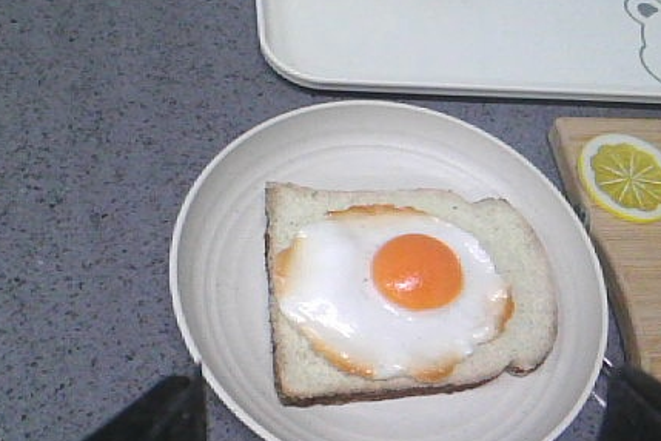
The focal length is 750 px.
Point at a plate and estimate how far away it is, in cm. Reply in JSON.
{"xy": [353, 145], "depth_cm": 39.3}
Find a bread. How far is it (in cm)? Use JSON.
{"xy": [308, 381], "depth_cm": 30.8}
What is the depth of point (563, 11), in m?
0.509
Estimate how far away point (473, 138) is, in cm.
39.4
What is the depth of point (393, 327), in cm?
32.3
